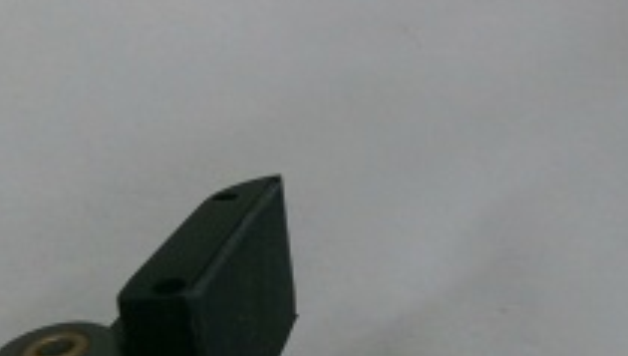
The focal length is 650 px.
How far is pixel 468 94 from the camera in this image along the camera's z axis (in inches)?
7.19

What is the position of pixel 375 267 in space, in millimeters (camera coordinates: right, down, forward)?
(14, 21, 151)

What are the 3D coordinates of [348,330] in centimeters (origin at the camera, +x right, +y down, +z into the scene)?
(0.8, 3.4, 14.2)

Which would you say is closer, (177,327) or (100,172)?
(177,327)

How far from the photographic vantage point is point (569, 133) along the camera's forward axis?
0.175 meters

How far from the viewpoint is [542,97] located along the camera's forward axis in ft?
0.599

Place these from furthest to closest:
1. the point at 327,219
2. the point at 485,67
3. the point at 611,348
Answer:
the point at 485,67 → the point at 327,219 → the point at 611,348

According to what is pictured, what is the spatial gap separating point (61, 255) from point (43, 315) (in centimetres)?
1.4

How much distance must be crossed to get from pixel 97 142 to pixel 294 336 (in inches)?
2.79

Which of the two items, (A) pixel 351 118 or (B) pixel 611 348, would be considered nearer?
(B) pixel 611 348

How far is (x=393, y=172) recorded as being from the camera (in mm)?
167

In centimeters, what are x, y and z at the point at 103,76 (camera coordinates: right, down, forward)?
(-5.3, -2.6, 18.5)

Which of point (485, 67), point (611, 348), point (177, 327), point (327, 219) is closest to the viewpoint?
point (177, 327)

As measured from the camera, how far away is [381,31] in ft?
0.646

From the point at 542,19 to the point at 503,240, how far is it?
0.278 feet

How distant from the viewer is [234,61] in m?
0.188

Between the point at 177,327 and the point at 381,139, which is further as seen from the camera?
the point at 381,139

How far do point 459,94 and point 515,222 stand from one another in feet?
0.144

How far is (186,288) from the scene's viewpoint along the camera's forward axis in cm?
7.5

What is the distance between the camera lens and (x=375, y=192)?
163 mm

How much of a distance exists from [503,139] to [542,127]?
0.042 feet

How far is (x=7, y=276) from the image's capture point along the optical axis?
152mm
